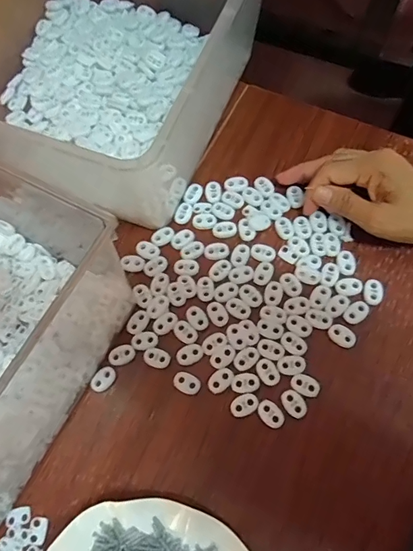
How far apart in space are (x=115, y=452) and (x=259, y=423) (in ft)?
0.39

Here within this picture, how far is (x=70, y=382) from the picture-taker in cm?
33.9

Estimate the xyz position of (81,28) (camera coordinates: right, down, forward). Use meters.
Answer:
(-0.142, -0.281, 0.480)

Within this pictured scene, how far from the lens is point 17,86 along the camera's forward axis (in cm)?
47.4

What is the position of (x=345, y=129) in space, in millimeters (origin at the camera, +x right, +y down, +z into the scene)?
(143, -149, 433)

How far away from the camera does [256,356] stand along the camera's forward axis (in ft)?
1.16

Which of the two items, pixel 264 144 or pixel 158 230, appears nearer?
pixel 158 230

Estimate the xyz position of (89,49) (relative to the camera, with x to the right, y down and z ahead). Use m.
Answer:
(-0.127, -0.244, 0.457)

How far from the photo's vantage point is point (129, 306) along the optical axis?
37.7 cm

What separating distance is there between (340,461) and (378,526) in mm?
48

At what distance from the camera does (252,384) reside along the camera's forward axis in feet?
1.14

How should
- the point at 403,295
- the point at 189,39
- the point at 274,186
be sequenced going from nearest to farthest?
1. the point at 403,295
2. the point at 274,186
3. the point at 189,39

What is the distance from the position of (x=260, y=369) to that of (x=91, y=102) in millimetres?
321

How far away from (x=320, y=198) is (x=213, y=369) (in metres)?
0.18

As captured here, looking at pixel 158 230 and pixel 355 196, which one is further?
pixel 158 230

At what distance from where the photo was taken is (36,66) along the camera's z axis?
1.565 feet

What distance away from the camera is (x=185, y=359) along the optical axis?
1.177 ft

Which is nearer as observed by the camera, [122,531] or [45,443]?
[122,531]

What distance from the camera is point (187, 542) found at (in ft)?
0.98

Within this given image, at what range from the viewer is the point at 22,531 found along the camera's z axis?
1.057ft

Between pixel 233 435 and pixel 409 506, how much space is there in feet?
0.44

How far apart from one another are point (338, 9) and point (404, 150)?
236 millimetres

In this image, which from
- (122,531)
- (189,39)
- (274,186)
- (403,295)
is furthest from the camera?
(189,39)
